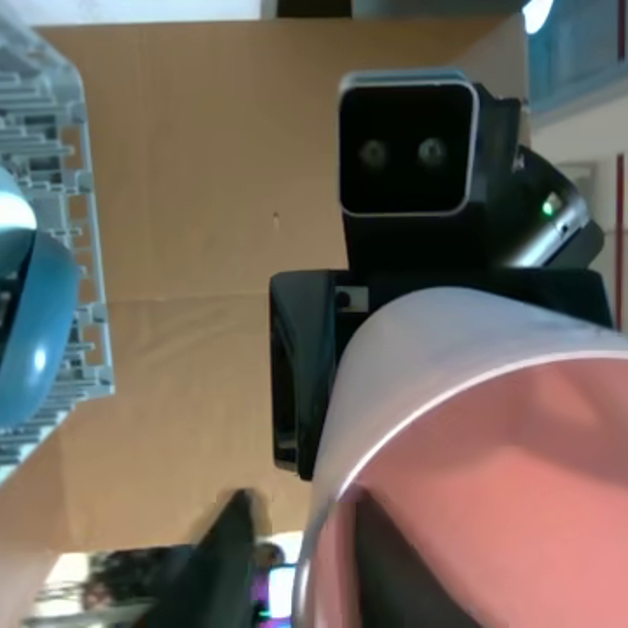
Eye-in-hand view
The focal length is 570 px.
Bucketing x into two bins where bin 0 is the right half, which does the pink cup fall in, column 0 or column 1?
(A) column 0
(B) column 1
A
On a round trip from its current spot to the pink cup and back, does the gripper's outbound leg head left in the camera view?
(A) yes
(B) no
B
